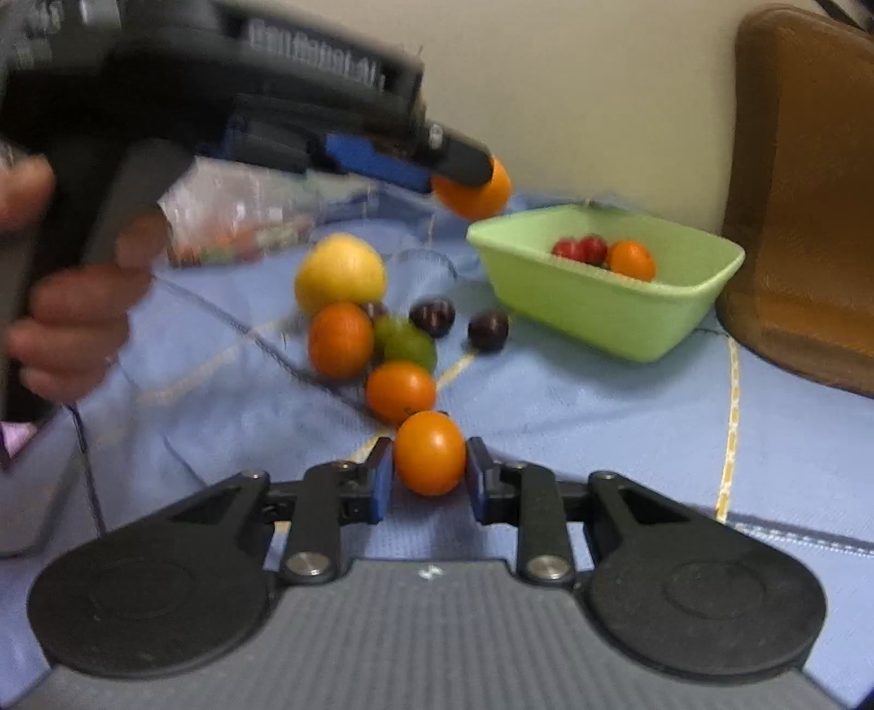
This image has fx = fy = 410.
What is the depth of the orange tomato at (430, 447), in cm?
13.3
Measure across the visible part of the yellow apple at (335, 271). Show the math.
True size ≈ 5.9 cm
Endpoints: (295, 281), (383, 261)
Size in pixels = sqrt((383 - 295)^2 + (281 - 261)^2) = 90 px
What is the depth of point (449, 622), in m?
0.046
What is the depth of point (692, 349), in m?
0.212
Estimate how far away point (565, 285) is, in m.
0.209
